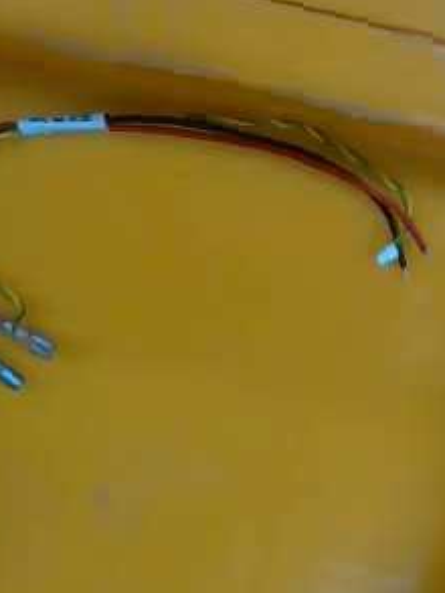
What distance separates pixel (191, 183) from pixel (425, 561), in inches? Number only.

5.7

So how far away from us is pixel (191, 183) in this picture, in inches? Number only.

9.0

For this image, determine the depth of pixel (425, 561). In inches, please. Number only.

10.3

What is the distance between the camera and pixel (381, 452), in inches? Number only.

9.9

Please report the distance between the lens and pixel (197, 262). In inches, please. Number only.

9.2

